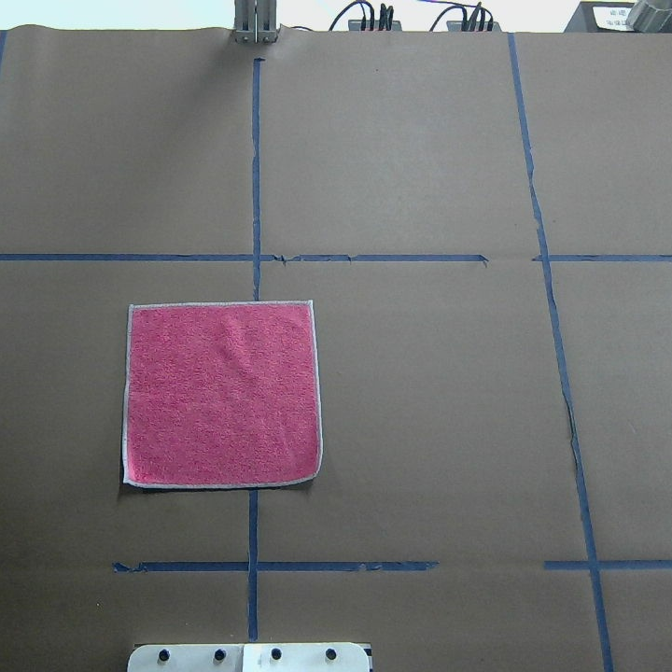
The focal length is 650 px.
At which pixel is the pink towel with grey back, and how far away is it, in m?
(217, 394), 0.825 m
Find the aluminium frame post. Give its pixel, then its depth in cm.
(255, 21), 99.2 cm
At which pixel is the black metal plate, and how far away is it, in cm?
(590, 17), 110.2 cm
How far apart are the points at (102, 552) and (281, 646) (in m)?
0.231
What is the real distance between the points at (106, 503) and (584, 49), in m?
0.982
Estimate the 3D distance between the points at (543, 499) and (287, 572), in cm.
31.9
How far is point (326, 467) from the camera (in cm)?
79.1
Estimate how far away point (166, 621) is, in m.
0.736
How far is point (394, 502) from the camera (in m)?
0.785
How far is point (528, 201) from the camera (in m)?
0.934
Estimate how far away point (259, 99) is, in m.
0.987
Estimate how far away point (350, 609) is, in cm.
74.0
